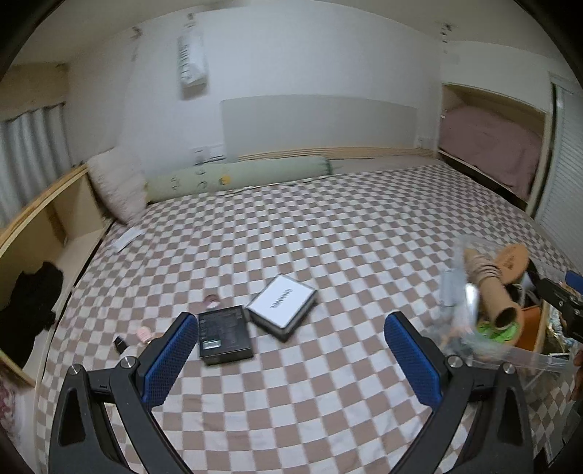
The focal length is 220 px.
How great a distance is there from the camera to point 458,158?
106.7 centimetres

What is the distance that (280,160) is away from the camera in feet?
3.294

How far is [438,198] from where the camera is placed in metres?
0.837

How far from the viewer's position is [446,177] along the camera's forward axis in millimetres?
1011

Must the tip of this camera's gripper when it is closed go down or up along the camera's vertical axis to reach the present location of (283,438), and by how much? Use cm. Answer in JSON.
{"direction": "down", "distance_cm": 26.0}

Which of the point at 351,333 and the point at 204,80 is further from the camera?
the point at 204,80

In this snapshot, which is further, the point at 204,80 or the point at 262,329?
the point at 204,80

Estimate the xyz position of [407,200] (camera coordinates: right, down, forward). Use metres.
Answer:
(0.495, -0.207, 0.828)

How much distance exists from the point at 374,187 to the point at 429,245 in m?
0.420

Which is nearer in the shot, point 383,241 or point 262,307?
point 262,307

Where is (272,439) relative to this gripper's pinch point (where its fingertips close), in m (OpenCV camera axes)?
(-0.027, 0.262, 0.126)

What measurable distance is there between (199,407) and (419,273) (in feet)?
1.950

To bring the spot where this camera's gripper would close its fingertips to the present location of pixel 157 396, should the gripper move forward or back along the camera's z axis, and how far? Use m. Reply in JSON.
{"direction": "back", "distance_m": 0.070}

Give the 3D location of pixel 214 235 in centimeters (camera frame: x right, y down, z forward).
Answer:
(-24.1, -4.6, 69.9)

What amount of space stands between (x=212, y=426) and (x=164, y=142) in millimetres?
1120

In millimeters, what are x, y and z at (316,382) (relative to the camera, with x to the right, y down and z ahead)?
(47, 229, 339)

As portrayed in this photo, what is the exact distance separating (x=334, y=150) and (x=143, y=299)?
3.671ft

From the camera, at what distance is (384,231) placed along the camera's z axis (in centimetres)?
67.3

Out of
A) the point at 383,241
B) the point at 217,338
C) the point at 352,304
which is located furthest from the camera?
the point at 383,241

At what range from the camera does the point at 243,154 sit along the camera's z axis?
40.31 inches

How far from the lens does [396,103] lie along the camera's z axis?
1000mm

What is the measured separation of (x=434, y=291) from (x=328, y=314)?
28.7cm

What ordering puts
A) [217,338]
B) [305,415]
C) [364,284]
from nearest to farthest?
[305,415]
[217,338]
[364,284]

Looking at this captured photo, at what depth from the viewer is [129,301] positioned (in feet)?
1.522

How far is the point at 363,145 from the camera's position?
114.3 centimetres

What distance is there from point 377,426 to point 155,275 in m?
0.631

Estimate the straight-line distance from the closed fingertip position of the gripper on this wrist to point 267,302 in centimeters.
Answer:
31.3
